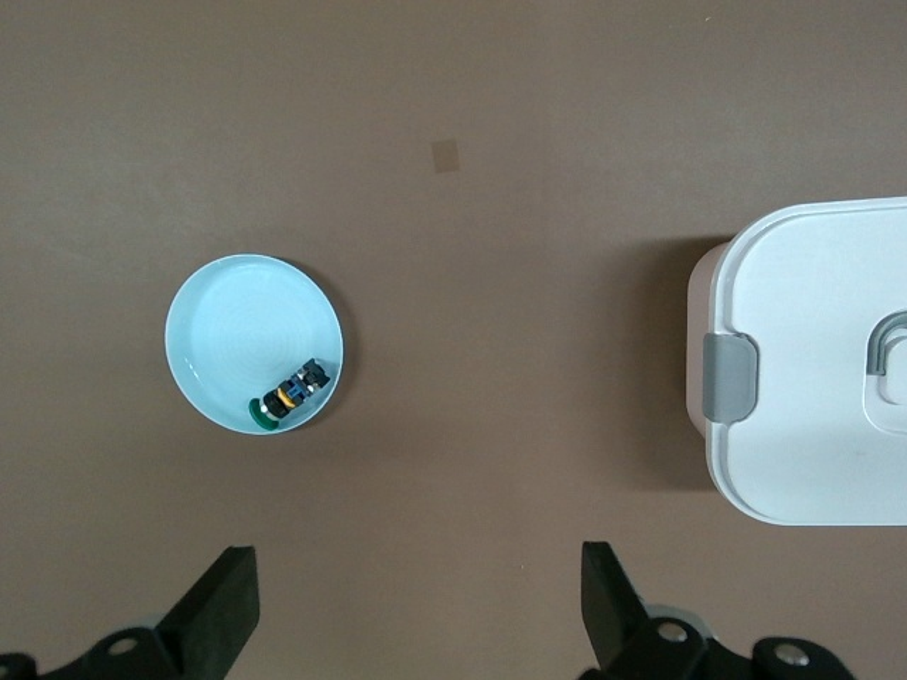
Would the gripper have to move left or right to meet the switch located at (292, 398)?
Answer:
left
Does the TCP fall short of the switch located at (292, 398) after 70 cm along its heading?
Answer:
no
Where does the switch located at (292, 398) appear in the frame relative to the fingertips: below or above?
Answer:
above
